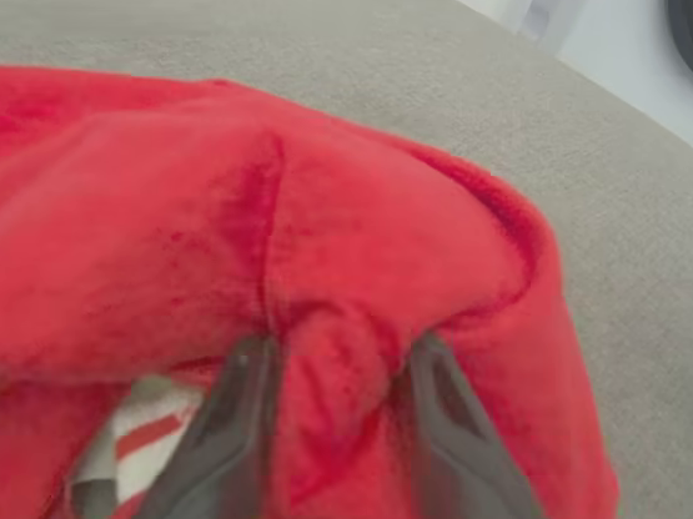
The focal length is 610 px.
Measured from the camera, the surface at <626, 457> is 20.5 centimeters away.
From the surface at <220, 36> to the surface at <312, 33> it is 6.3 centimeters.
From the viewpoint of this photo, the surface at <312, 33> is 36.7 centimeters away.
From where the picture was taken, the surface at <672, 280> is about 29.6 centimeters away.
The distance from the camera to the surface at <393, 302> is 10.3 centimeters.
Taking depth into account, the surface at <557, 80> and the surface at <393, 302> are 39.1 centimeters apart.
